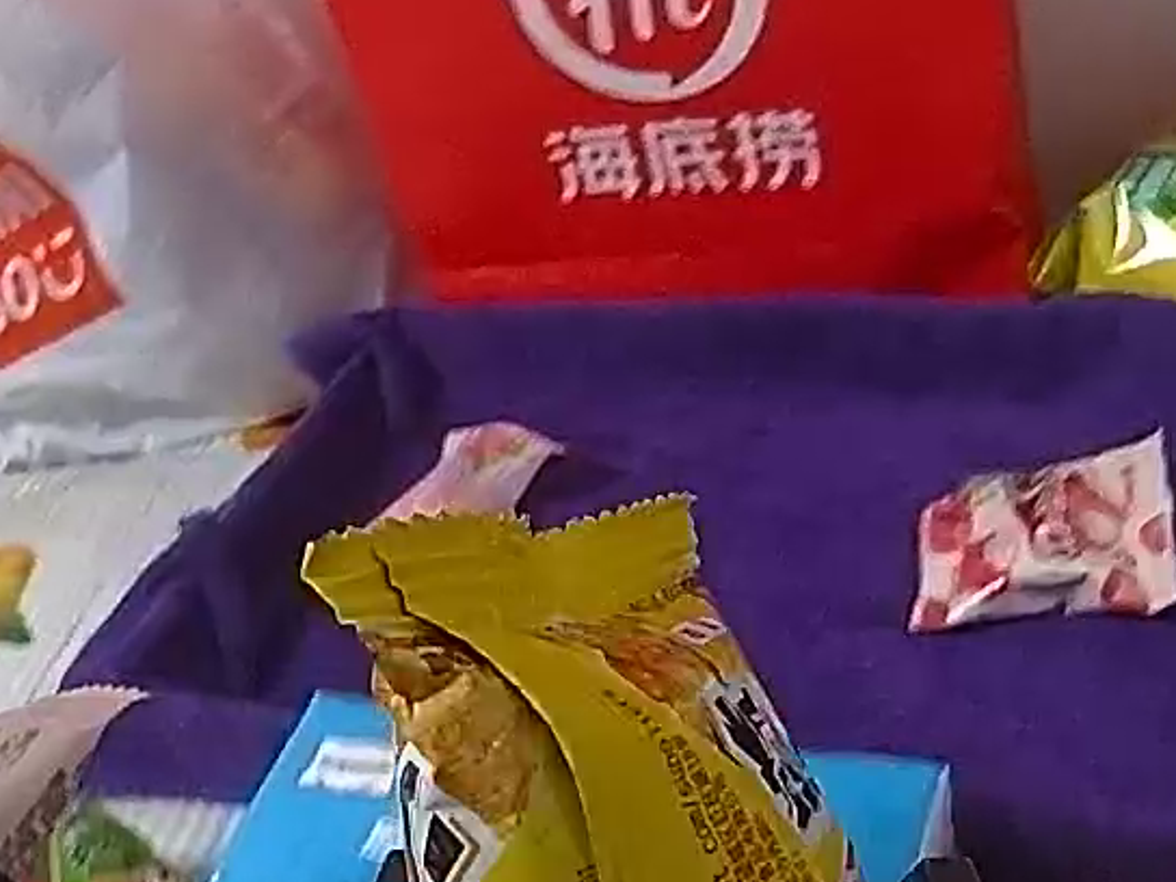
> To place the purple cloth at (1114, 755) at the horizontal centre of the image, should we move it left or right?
Left.
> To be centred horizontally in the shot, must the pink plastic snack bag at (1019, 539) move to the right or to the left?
Left.
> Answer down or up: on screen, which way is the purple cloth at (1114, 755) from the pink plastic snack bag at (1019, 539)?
Down.
